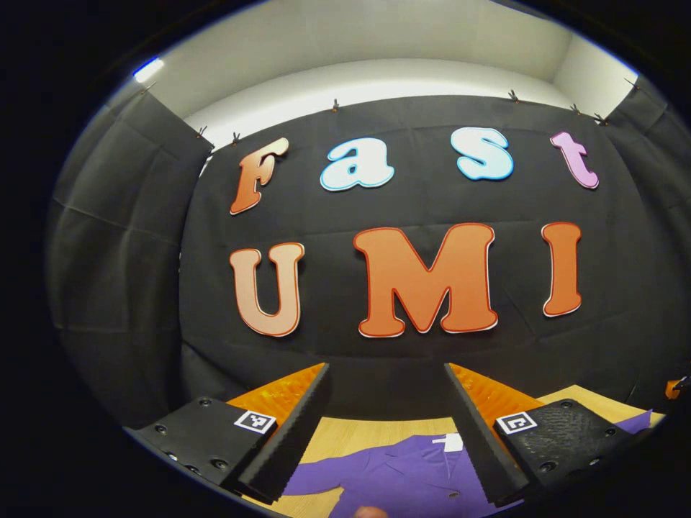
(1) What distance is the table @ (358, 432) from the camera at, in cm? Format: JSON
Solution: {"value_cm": 56.8}
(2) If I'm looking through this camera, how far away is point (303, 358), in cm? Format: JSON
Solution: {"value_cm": 69.5}
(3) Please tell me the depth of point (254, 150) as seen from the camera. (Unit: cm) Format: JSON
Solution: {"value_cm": 97.8}
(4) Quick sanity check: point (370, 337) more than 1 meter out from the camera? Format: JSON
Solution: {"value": false}
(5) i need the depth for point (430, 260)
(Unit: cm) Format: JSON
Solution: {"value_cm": 59.3}
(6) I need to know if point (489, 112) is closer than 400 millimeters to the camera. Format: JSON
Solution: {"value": false}
